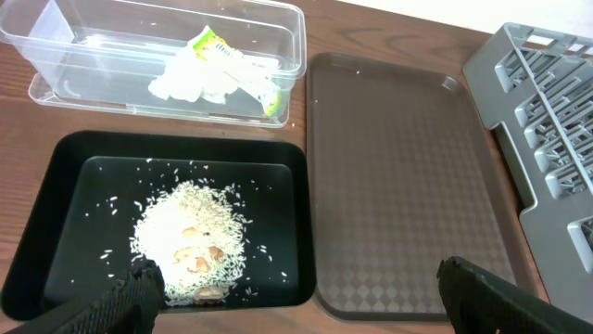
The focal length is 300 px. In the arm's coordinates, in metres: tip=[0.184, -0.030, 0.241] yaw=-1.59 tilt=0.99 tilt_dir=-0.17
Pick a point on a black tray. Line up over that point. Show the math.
Black tray: pixel (56, 186)
Spot straight below the gripper: (242, 317)
Gap right in the picture: about -0.203 m
Gap up in the picture: about 0.115 m
Picture right, in the arm's axes = (cos(yaw), sin(yaw)) = (cos(-1.59), sin(-1.59)) = (-0.019, -1.000)
Picture up, in the arm's axes = (-sin(yaw), cos(yaw)) = (1.000, -0.019)
Move = gap right * picture right + gap up * picture up = -0.203 * (-0.019, -1.000) + 0.115 * (1.000, -0.019) = (0.119, 0.201) m
Target = tip + move = (0.184, -0.030) + (0.119, 0.201) = (0.303, 0.171) m
Distance to move = sqrt(0.119^2 + 0.201^2) = 0.234 m
Lined up before moving (within 0.02 m)? 0.234 >= 0.02, so no
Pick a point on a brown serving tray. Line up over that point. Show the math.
Brown serving tray: pixel (398, 176)
Spot straight below the gripper: (242, 317)
Gap right in the picture: about 0.203 m
Gap up in the picture: about 0.186 m
Picture right, in the arm's axes = (cos(yaw), sin(yaw)) = (cos(-1.59), sin(-1.59)) = (-0.019, -1.000)
Picture up, in the arm's axes = (-sin(yaw), cos(yaw)) = (1.000, -0.019)
Move = gap right * picture right + gap up * picture up = 0.203 * (-0.019, -1.000) + 0.186 * (1.000, -0.019) = (0.182, -0.207) m
Target = tip + move = (0.184, -0.030) + (0.182, -0.207) = (0.366, -0.237) m
Distance to move = sqrt(0.182^2 + (-0.207)^2) = 0.276 m
Lined up before moving (within 0.02 m)? 0.276 >= 0.02, so no
